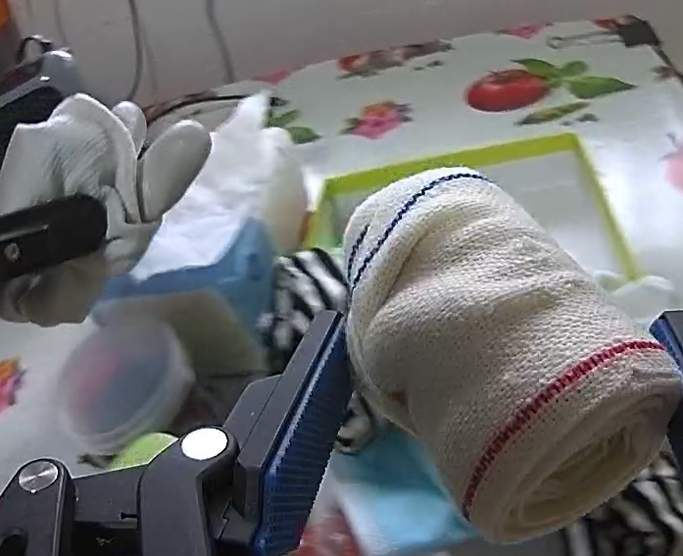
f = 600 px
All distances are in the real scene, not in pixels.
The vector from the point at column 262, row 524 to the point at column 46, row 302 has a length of 141 mm.
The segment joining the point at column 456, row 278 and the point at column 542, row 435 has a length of 32 mm.
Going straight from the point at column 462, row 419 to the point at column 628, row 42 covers 460 mm.
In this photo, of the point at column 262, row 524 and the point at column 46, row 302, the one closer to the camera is the point at column 262, row 524.
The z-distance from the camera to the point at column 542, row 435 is 84 mm.
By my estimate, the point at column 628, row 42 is 434 mm from the camera.
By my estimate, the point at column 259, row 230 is 294 mm from the camera.
